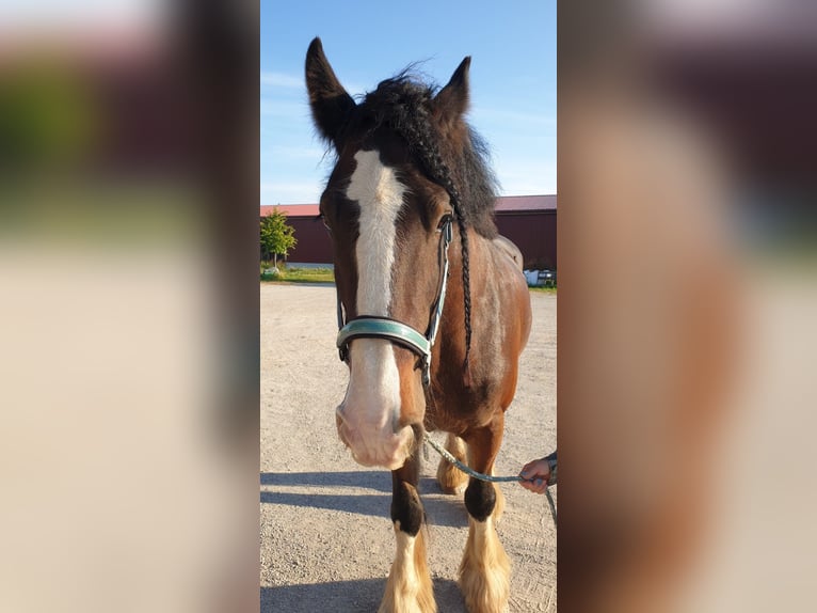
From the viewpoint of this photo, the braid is one hundred twenty-six centimetres away.
